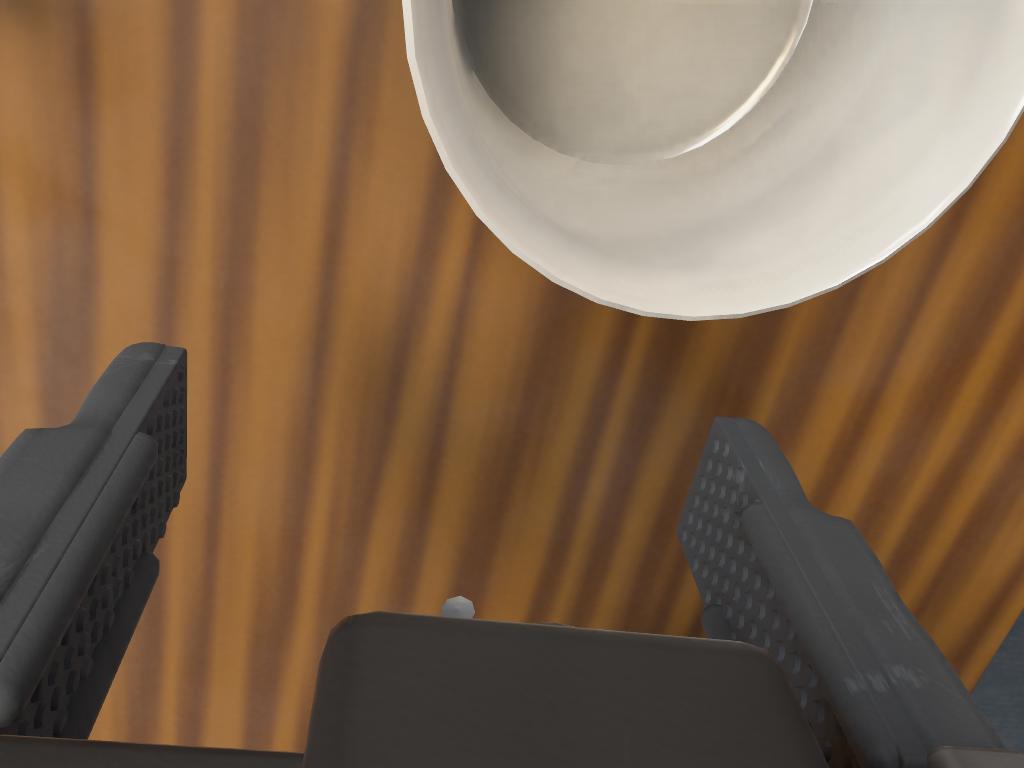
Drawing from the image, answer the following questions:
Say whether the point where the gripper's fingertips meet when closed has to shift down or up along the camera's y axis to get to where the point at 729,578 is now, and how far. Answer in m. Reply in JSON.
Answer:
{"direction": "down", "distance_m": 0.021}

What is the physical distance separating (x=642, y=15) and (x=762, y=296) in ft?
0.312

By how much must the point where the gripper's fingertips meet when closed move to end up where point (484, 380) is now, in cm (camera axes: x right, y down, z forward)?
(0.2, -1.3, 10.7)

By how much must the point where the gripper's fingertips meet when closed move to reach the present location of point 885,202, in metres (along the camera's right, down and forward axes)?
(0.081, -0.046, 0.000)

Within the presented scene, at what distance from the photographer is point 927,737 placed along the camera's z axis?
9.5 cm

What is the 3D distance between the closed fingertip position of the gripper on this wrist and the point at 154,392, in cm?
5.3

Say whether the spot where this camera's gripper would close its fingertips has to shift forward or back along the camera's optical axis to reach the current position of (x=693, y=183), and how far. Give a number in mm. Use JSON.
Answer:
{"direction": "forward", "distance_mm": 51}

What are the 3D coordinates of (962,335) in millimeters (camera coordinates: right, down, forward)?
(144, -16, 269)

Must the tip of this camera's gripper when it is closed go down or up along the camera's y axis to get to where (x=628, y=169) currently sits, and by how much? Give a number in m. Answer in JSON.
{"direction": "up", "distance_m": 0.069}

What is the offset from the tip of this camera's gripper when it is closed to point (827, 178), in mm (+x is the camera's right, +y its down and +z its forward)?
(77, -55, 18)

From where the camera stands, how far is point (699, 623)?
323 millimetres

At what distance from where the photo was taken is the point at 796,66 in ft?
0.704

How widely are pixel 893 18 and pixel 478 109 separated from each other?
89 mm

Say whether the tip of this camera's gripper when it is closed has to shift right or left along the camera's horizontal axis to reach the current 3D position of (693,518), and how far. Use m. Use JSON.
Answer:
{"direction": "right", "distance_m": 0.046}

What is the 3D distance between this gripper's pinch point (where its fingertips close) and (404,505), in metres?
0.134

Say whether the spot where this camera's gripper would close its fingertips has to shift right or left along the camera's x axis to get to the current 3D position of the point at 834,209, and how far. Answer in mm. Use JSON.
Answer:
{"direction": "right", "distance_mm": 75}

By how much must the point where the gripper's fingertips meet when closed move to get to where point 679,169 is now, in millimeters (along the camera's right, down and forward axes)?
(55, -68, 63)

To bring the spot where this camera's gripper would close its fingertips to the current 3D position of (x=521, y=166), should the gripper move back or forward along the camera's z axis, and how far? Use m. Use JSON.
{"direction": "forward", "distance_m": 0.023}

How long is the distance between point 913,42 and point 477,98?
9.0cm

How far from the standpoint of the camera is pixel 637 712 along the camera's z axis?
0.051m
